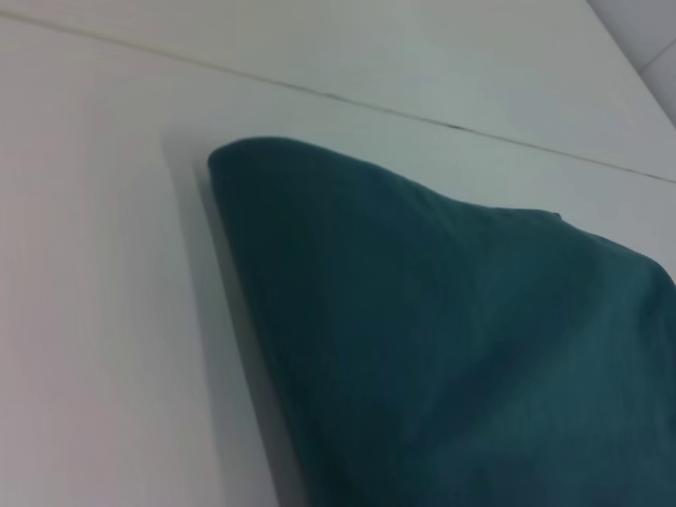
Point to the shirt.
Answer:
(442, 348)

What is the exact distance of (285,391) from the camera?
238 millimetres

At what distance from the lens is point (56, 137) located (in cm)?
25.0

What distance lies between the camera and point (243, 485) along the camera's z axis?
215 millimetres

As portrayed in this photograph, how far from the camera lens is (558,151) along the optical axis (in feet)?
1.753

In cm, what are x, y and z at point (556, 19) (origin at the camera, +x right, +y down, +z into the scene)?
(25.2, -27.0, 75.5)

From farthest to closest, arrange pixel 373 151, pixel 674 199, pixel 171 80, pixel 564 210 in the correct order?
pixel 674 199, pixel 564 210, pixel 373 151, pixel 171 80

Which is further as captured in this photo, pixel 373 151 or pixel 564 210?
pixel 564 210

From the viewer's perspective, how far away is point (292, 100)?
35.6 cm

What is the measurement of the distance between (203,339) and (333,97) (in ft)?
0.647

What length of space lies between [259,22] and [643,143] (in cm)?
47.2

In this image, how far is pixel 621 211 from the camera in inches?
21.36

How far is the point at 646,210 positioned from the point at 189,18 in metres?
0.430

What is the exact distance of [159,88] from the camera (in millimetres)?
299

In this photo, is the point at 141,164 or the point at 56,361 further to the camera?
the point at 141,164

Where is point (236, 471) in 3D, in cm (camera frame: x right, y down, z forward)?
(-3.4, 7.3, 21.6)

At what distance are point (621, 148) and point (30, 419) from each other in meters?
0.591

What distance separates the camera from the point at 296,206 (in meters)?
0.260
